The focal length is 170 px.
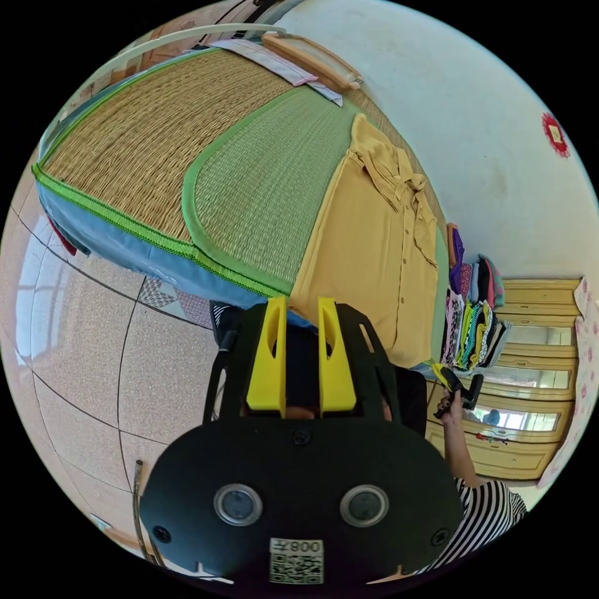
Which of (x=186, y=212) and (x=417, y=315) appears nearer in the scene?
(x=186, y=212)

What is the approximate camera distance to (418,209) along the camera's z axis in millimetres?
600

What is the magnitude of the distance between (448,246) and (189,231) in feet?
5.382

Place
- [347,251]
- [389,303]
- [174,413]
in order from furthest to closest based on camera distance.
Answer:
[174,413] > [389,303] > [347,251]

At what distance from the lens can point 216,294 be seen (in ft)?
0.853

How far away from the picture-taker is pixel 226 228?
0.698 ft

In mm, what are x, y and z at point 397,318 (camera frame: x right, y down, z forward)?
(282, 43, 480)

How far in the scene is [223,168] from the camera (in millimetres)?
203

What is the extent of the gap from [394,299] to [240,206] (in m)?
0.454

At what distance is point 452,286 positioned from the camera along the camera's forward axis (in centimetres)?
111.5

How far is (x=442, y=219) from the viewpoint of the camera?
100.3cm

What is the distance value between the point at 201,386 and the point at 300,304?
2.881 ft

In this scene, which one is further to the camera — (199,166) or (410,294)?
(410,294)

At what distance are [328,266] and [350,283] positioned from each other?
71 millimetres

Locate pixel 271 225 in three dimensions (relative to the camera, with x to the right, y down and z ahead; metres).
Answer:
(-0.050, -0.123, 0.256)

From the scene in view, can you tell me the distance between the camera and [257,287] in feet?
0.810

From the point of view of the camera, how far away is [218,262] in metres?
0.211

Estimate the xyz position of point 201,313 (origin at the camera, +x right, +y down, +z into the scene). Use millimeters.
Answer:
(-515, 48, 795)

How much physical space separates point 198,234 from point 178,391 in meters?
0.930

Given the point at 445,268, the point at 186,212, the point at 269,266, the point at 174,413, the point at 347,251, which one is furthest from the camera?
the point at 445,268

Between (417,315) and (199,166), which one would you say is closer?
(199,166)

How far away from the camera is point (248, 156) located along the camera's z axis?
224mm

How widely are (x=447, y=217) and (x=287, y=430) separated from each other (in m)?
1.780
